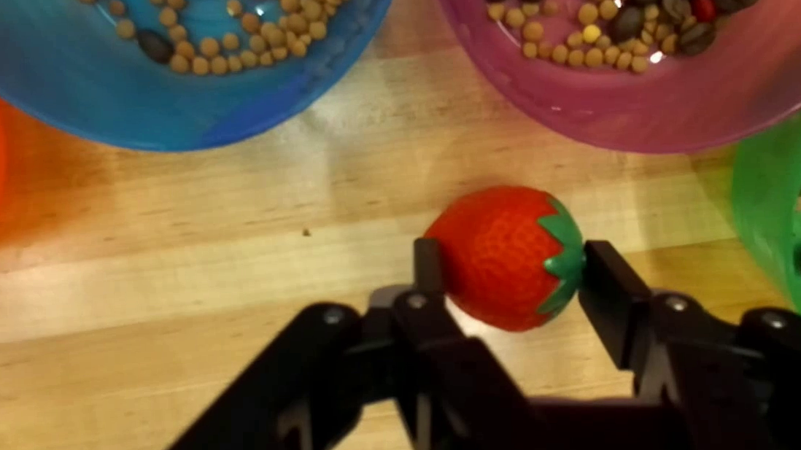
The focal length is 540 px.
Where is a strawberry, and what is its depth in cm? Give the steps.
Location: (495, 256)
Endpoints: (485, 189), (538, 326)
Span in the image = √((538 - 485)² + (326 - 189)²) = 147 px
Real span ≈ 4.3 cm
Distance = focal length × real span / span in the image = 540 × 4.3 / 147 = 15.8 cm
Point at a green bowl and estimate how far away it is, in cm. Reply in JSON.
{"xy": [768, 208], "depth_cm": 14.8}
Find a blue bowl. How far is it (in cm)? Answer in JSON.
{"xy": [156, 113], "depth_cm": 14.6}
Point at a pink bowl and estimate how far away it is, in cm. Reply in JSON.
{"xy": [592, 111], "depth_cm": 15.6}
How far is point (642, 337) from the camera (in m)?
0.127
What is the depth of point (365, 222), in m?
0.185
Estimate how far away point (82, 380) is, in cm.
20.1
